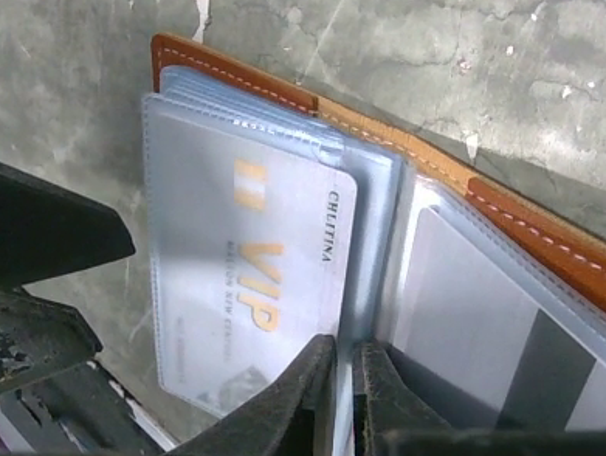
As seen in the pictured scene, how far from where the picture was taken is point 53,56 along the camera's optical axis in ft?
0.743

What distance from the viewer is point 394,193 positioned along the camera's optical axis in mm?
127

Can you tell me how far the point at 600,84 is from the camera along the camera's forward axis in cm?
9.6

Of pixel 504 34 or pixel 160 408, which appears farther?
pixel 160 408

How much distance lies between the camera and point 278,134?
5.34 inches

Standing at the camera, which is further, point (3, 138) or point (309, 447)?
point (3, 138)

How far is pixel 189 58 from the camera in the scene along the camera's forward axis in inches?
6.50

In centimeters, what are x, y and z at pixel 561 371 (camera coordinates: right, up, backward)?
(4.2, -2.3, -9.3)

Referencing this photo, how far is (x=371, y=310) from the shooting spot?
0.458 ft

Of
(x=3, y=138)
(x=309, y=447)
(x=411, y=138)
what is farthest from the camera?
(x=3, y=138)

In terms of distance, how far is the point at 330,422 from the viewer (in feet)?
0.452

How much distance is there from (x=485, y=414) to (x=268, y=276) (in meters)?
0.063

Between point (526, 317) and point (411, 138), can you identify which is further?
point (411, 138)

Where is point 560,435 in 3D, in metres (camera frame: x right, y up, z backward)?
(0.014, -0.012, -0.032)

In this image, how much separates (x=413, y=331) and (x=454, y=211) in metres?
0.029

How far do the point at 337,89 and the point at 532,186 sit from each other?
50mm

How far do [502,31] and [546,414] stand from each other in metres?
0.067

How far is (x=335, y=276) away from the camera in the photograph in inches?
5.41

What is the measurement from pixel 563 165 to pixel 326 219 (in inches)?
2.00

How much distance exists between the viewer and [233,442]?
82 mm

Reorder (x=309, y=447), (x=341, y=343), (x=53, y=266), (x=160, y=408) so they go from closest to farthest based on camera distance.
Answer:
(x=309, y=447), (x=341, y=343), (x=53, y=266), (x=160, y=408)

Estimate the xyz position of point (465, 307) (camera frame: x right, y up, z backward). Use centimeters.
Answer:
(3.1, -1.5, -11.2)

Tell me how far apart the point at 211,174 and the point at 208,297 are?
36 millimetres
